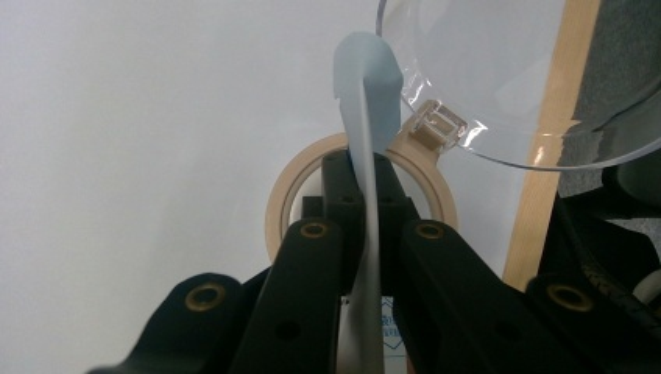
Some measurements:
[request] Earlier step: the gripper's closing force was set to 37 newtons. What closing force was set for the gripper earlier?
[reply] The closing force was set to 37 newtons.
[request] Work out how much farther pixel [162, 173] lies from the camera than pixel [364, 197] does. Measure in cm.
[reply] Roughly 13.7 cm.
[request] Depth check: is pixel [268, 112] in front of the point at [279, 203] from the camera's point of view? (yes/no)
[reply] No.
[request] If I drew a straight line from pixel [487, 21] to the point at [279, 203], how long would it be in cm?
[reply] Somewhere around 22.1 cm.
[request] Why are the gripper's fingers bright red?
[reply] They aren't red; they're black.
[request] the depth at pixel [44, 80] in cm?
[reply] The depth is 23.0 cm.
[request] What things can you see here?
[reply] Black gripper, thin pale item, beige ring, clear lid, white surface, wooden edge, grey floor.
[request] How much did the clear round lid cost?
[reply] Can't tell from the photo.
